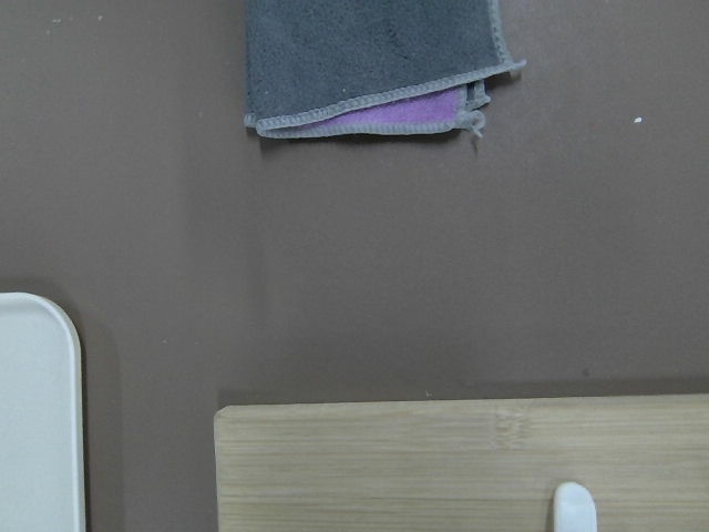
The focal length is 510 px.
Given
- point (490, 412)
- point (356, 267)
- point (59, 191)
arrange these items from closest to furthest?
point (490, 412) < point (356, 267) < point (59, 191)

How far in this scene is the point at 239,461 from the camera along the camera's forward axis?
0.252 metres

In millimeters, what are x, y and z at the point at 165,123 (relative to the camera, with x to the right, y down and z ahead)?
(-105, -78, 283)

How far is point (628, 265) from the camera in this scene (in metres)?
0.242

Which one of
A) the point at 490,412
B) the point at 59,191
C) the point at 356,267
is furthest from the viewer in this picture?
the point at 59,191

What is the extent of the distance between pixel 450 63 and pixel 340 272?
0.116m

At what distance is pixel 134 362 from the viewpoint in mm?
282

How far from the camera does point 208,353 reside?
0.904 feet

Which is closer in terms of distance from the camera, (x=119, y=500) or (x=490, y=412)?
(x=490, y=412)

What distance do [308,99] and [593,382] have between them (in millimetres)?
196

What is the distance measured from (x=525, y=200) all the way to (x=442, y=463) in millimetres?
132

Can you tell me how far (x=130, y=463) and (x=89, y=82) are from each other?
21.5cm

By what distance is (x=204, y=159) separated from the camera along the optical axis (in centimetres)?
27.9

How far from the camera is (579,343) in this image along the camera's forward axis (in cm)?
24.5

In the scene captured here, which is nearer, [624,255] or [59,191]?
[624,255]

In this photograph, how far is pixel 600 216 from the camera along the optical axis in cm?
24.5

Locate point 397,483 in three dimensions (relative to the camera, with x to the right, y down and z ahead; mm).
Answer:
(19, 102, 239)

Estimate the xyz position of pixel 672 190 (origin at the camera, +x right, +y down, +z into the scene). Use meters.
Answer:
(0.149, -0.035, 0.240)

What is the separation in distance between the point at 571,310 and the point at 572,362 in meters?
0.025

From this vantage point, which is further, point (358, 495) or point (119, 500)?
point (119, 500)

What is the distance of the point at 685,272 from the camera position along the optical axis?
0.238m

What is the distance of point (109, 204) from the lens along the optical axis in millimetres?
287

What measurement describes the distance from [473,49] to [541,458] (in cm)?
19.4
